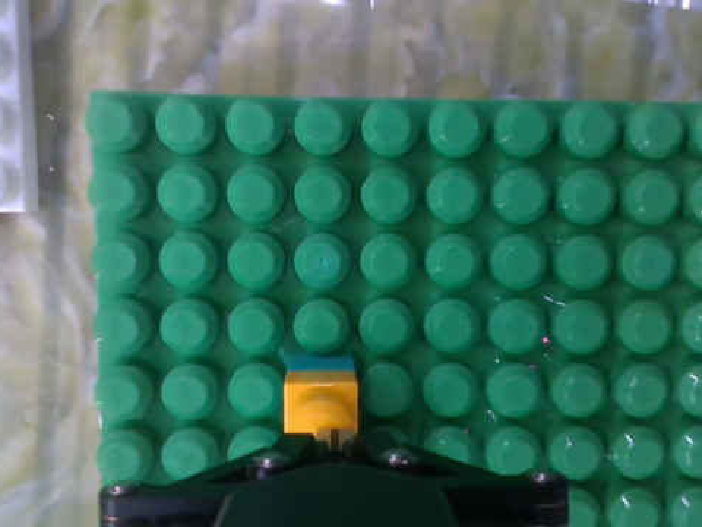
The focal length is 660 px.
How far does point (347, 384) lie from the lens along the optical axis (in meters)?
0.279

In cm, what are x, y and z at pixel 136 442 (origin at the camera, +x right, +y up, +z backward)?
(-10.2, -8.5, -31.6)

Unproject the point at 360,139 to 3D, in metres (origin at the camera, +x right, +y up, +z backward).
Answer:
(0.005, 0.059, -0.313)

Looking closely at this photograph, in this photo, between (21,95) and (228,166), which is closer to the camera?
(228,166)

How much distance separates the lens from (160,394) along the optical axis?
0.320 meters

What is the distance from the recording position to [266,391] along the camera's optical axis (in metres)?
0.315

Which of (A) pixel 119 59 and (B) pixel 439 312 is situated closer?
(B) pixel 439 312

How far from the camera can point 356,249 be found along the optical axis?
31.8cm

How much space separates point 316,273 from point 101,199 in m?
0.104

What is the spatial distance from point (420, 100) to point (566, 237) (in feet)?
0.319

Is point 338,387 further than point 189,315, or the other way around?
point 189,315

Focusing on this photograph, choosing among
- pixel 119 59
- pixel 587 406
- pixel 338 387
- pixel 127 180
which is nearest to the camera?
pixel 338 387

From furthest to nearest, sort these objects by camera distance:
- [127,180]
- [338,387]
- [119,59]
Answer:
[119,59] > [127,180] > [338,387]

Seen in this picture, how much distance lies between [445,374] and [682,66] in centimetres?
22.4

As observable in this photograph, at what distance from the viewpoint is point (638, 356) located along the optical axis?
1.085 feet

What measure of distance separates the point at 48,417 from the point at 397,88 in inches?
10.55

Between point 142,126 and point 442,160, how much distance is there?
0.140 meters

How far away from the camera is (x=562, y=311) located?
0.322 m

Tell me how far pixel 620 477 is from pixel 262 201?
22.5cm

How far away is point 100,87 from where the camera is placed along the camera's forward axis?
14.06 inches

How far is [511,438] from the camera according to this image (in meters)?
0.323

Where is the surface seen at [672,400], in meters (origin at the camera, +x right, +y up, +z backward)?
(0.160, -0.068, -0.333)

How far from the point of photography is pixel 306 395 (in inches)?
10.81
